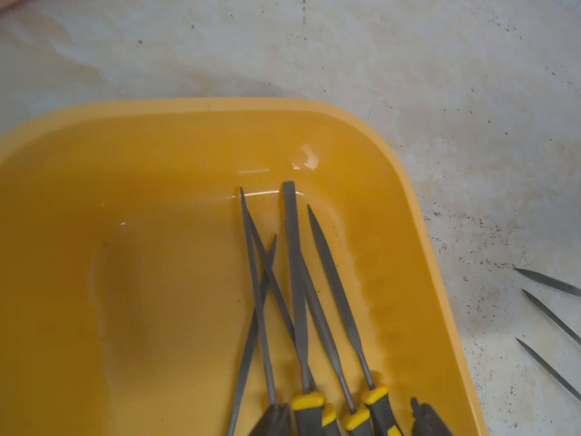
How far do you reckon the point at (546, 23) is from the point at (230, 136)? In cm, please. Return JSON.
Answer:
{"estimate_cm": 45.9}
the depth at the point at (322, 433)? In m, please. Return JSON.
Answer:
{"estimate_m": 0.145}
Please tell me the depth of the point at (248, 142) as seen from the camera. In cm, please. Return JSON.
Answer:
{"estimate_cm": 14.4}
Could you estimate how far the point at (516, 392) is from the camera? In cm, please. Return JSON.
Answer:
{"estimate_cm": 19.5}
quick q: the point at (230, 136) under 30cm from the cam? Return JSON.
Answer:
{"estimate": true}
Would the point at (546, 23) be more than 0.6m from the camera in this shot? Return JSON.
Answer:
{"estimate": false}
